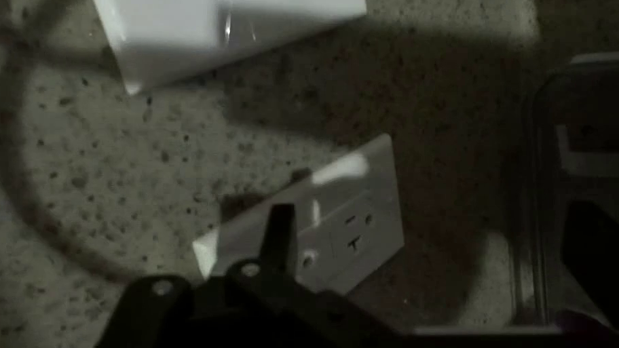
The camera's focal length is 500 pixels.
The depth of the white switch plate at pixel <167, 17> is 0.162 m.
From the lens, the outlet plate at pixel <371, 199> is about 0.248 m away.
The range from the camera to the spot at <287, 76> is 0.203 m.
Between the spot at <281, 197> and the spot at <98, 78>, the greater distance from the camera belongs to the spot at <281, 197>.
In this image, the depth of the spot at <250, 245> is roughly 0.203 m.
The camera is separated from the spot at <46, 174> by 0.151 m.
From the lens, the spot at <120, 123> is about 0.162 m away.
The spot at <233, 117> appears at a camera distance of 0.190 m.
